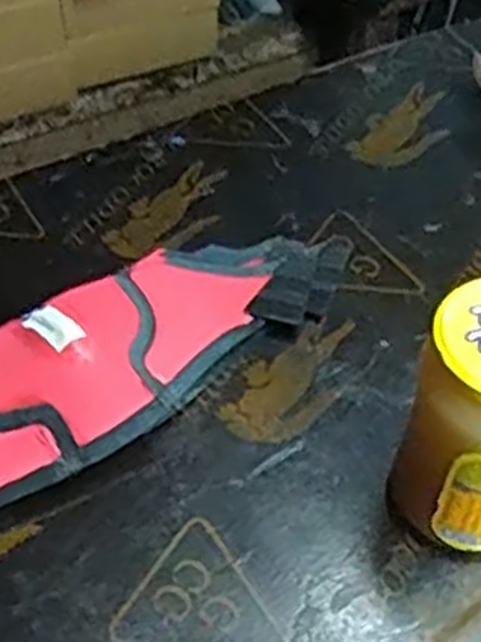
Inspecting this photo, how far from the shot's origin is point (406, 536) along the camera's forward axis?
1.561ft

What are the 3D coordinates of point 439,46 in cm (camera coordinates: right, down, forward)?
(16.0, -22.1, 75.3)

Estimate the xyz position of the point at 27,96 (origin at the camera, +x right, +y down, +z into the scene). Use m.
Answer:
(-0.264, -0.278, 1.132)

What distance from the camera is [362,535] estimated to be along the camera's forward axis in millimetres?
477

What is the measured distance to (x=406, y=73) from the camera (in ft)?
2.422

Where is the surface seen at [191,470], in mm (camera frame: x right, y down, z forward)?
(-27, 83, 500)

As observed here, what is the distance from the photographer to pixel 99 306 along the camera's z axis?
1.701 feet

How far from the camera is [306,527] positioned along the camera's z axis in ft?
1.573

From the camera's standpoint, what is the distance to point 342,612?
44.8 cm

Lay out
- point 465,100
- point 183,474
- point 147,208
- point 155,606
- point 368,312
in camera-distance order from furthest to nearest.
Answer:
1. point 465,100
2. point 147,208
3. point 368,312
4. point 183,474
5. point 155,606

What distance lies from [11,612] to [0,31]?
31.14 inches

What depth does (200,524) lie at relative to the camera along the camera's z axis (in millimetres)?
478

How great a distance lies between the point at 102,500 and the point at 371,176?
1.058 ft

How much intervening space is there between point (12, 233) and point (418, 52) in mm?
362

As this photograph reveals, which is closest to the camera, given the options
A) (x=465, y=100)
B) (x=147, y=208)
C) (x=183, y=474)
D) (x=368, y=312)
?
(x=183, y=474)

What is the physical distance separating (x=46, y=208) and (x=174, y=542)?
27.7 centimetres

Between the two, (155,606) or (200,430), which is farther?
(200,430)

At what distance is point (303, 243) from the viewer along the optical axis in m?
0.616

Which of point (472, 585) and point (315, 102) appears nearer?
point (472, 585)

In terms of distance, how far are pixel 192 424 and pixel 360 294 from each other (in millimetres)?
147

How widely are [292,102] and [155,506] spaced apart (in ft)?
1.189

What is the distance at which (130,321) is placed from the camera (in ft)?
1.710
